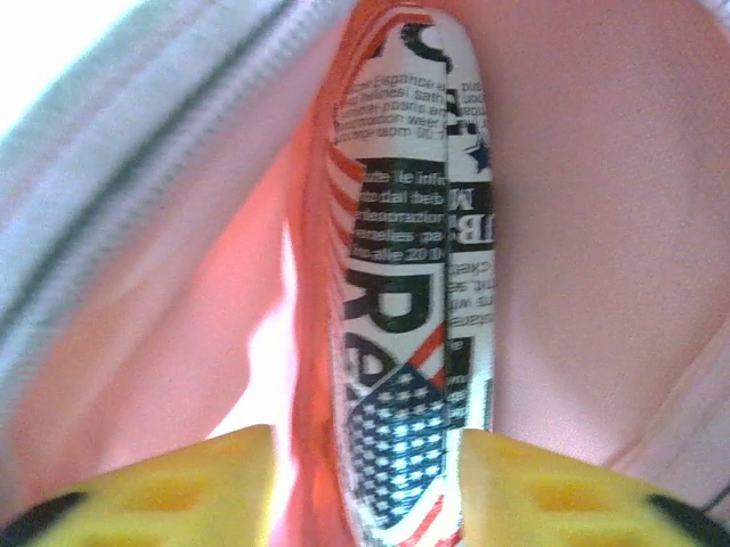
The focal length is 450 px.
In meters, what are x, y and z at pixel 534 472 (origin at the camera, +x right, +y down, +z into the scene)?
(0.027, 0.031, 0.072)

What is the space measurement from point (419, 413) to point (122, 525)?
0.153 feet

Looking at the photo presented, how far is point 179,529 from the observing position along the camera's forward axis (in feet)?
0.19

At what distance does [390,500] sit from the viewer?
7.9cm

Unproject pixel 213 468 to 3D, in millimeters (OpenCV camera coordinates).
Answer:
(-24, 31, 72)

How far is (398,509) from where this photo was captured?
7.9 cm

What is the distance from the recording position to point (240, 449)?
0.260 feet

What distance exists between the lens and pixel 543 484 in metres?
0.07

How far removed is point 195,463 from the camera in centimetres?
7.4

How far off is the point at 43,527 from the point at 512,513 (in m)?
0.06

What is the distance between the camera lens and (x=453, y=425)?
0.264 ft

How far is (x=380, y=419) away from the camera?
7.8 centimetres
